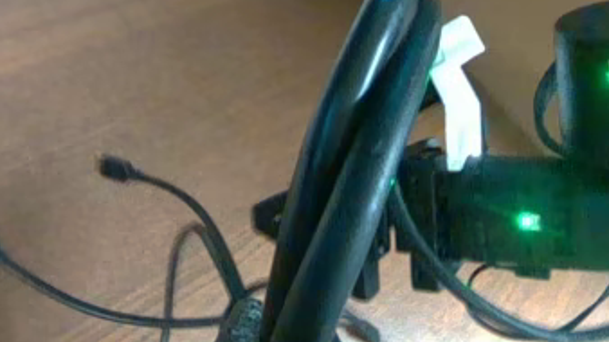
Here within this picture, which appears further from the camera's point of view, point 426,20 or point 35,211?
point 35,211

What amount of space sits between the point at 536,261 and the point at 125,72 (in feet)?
1.495

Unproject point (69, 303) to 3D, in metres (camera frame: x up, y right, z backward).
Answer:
(-0.102, -0.182, -0.455)

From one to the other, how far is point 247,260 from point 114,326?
137 millimetres

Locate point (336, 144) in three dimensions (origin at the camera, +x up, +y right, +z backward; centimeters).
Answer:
(0.4, 0.4, -7.8)

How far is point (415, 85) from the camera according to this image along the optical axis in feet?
0.262

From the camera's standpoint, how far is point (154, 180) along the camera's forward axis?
0.549 m

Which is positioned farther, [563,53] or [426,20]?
[563,53]

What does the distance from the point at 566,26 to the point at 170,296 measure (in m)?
0.380

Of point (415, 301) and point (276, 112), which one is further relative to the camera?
point (276, 112)

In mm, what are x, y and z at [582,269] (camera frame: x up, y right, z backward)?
(-46, 130, -280)

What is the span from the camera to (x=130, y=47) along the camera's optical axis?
2.033 feet

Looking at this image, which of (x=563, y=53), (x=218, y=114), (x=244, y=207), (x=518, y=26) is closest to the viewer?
(x=563, y=53)

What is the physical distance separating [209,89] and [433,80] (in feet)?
1.278

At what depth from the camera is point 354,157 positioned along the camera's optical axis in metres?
0.077

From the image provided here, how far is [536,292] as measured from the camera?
734mm

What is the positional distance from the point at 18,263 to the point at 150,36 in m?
0.294

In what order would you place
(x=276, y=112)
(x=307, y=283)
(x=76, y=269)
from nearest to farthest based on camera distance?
(x=307, y=283), (x=76, y=269), (x=276, y=112)

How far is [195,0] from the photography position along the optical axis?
70.6 cm

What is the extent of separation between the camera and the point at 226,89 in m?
0.657

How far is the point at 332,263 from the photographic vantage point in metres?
0.074

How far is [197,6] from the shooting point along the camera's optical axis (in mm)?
702

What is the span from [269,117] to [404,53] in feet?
1.936
